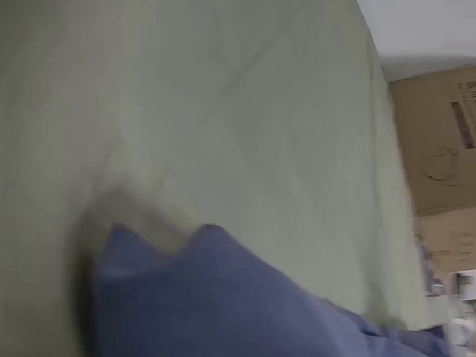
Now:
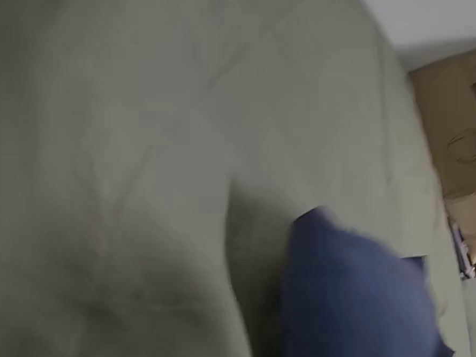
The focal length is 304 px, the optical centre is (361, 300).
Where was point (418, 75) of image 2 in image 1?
[398, 87]
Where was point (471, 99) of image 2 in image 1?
[449, 117]
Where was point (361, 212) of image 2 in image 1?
[352, 237]
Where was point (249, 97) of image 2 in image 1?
[257, 105]
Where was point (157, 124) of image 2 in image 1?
[159, 131]
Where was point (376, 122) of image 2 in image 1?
[364, 138]
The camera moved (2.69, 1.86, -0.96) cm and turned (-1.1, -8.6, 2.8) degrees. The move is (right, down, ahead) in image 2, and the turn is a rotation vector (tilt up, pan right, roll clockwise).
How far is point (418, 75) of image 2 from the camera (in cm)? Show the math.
In image 1: (398, 87)
Lens distortion: too large to triangulate
Depth ≈ 88.5 cm
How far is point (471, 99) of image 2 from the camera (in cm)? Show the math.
In image 1: (449, 117)
Lens distortion: too large to triangulate
Depth ≈ 77.4 cm
